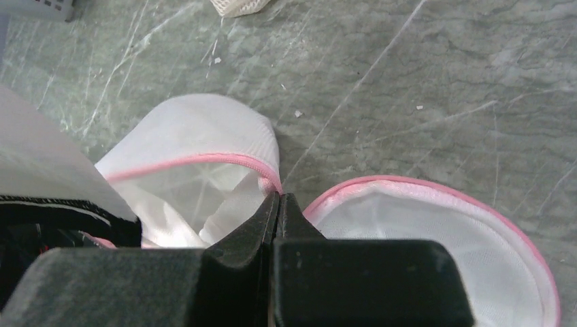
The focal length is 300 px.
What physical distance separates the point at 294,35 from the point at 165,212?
0.183 meters

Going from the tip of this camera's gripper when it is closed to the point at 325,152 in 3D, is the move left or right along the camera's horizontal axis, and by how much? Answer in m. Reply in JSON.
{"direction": "right", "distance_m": 0.032}

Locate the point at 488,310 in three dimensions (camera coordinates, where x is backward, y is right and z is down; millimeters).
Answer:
(-185, 123, 94)

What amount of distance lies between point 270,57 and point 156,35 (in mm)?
168

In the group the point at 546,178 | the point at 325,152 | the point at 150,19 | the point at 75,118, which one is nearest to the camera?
the point at 546,178

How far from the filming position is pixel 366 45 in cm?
23.4

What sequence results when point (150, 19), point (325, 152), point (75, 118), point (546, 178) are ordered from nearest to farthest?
1. point (546, 178)
2. point (325, 152)
3. point (150, 19)
4. point (75, 118)

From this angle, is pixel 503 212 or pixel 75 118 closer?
pixel 503 212

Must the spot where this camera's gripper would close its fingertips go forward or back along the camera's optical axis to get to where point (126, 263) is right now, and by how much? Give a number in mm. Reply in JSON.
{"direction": "back", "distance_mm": 117}

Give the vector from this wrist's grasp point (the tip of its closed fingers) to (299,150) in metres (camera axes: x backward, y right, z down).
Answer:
(-0.106, 0.010, -0.028)

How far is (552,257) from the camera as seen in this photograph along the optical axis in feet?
0.578

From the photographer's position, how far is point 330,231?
0.217 m

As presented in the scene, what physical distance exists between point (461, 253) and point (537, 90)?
0.114m

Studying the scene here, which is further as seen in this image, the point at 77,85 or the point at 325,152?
the point at 77,85

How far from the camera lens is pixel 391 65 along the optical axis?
0.224m

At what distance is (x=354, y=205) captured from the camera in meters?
0.214

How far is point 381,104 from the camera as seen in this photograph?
22.6cm

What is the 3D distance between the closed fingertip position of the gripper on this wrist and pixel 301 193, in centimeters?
10.4

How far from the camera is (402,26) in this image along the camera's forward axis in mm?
222

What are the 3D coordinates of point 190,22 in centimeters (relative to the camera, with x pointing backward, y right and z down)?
(-32.3, -11.3, -15.4)

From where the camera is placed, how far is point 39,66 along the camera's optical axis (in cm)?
47.2

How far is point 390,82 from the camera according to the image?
224 mm

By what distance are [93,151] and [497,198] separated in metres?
0.452

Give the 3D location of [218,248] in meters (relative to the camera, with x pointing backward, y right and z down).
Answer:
(-0.078, -0.020, 0.023)

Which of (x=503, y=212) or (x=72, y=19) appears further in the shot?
(x=72, y=19)

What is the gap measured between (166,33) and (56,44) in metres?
0.246

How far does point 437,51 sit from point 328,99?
0.285 ft
